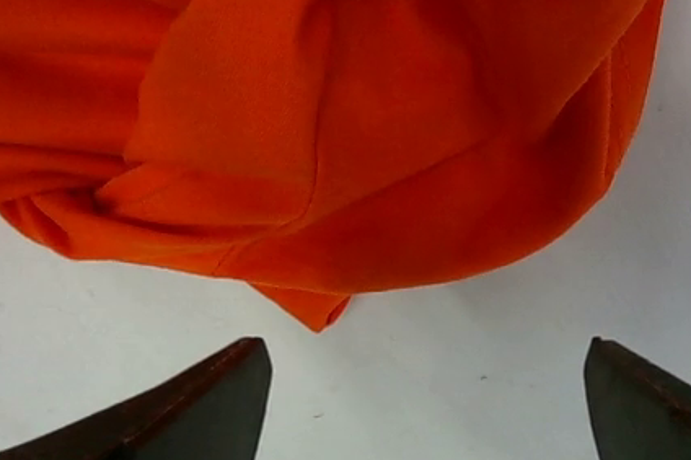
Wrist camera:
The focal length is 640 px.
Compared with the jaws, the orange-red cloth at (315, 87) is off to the left.
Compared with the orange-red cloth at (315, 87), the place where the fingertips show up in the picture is lower.
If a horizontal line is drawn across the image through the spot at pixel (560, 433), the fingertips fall above it.
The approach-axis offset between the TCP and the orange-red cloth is 59 mm.
